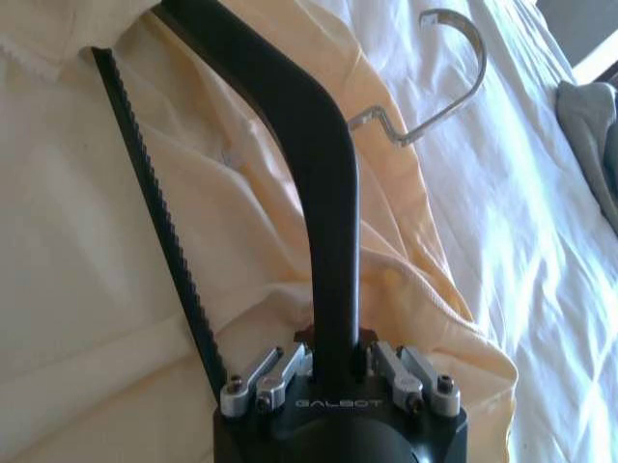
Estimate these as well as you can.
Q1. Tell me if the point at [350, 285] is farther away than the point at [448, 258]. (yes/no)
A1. No

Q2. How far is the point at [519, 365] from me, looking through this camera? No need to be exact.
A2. Close to 13 in.

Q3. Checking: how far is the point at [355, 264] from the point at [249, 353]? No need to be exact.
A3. My estimate is 3 in.

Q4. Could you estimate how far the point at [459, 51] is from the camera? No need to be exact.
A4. Around 20 in.

